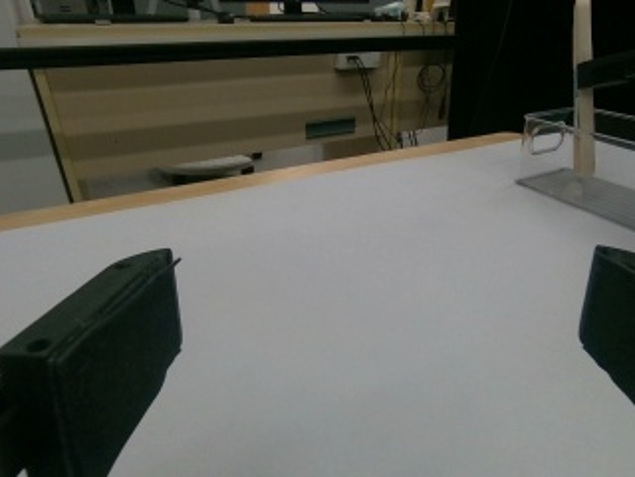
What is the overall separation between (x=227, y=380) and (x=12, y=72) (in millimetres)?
1286

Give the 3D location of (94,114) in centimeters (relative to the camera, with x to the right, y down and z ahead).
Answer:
(-65.5, -36.5, 128.5)

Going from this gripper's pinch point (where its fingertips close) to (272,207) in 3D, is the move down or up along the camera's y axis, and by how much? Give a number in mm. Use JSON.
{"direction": "up", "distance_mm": 37}

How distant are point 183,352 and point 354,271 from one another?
13.1 centimetres

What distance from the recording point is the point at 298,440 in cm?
19.2

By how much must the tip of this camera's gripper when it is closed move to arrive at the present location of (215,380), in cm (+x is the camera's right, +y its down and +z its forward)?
(-6.7, 6.6, 11.2)

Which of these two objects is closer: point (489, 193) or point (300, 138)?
point (489, 193)

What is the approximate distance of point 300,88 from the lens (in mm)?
1513

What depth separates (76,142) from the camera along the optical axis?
51.16 inches

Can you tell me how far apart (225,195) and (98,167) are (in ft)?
3.60

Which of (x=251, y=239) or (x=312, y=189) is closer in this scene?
(x=251, y=239)

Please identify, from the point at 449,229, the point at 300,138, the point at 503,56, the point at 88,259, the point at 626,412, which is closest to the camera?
the point at 626,412

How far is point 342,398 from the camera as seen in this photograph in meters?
0.21

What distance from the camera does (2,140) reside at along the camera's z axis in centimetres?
119.4

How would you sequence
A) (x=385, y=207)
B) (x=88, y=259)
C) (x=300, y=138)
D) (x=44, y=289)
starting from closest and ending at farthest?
(x=44, y=289) → (x=88, y=259) → (x=385, y=207) → (x=300, y=138)

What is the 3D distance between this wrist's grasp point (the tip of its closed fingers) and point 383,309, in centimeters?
16.8

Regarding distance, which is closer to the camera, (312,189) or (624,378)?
(624,378)

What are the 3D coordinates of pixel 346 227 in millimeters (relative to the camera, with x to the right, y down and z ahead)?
(26, -10, 379)

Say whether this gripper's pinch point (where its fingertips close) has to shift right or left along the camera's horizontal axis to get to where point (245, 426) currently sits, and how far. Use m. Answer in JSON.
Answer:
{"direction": "left", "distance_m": 0.047}

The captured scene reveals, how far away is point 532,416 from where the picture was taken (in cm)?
19.8

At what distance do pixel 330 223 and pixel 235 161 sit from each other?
1.80 meters

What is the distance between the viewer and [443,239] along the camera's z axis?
0.36 metres

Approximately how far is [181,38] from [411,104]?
913 millimetres

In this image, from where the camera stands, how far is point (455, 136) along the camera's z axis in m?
1.52

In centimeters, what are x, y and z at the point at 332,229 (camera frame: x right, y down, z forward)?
(1.3, -0.8, 37.7)

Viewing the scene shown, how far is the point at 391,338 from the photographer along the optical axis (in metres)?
0.25

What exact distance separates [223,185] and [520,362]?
1.292ft
